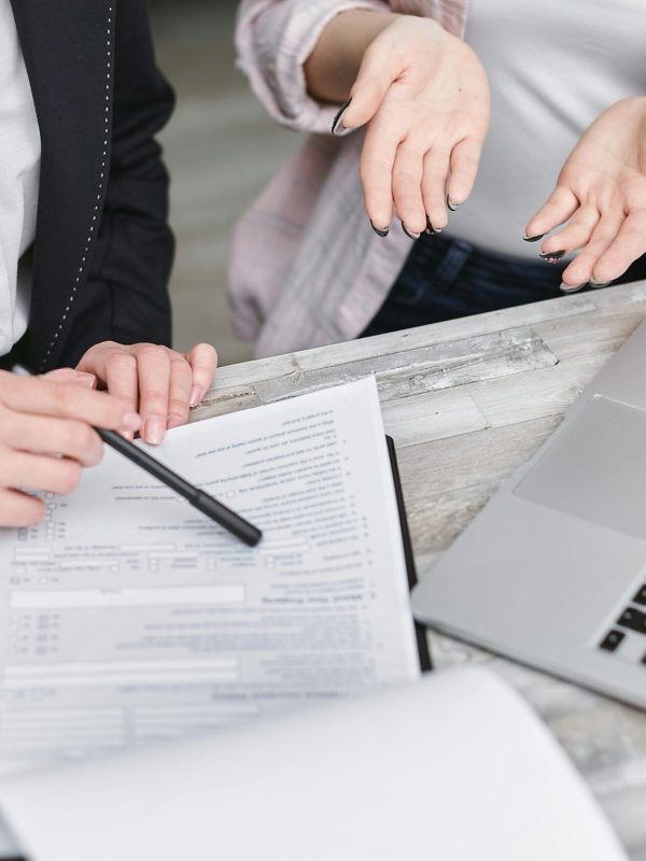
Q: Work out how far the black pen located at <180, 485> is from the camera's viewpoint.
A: 750 mm.
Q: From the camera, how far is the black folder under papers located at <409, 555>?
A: 739 mm.
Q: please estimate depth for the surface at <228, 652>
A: 697 mm.
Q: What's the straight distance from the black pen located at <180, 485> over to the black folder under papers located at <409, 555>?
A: 121 mm.
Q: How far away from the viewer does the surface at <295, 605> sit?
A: 715 mm.
